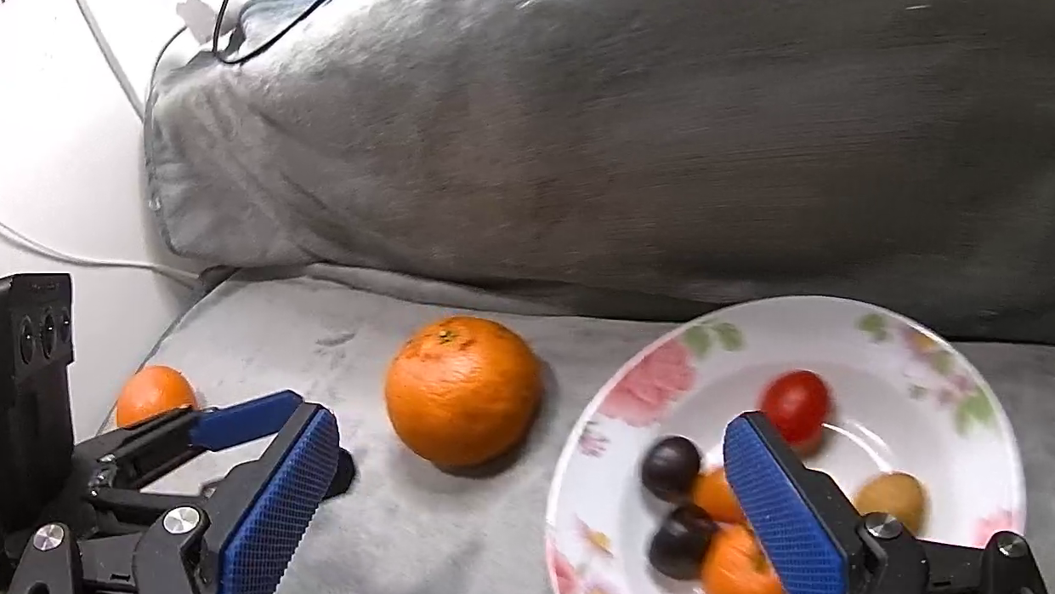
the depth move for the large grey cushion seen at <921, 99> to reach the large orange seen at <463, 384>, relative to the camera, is farther
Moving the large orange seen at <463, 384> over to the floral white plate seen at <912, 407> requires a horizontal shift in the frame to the right.
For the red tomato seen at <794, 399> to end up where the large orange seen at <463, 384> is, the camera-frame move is 12.8 cm left, 0.1 cm up and 4.0 cm forward.
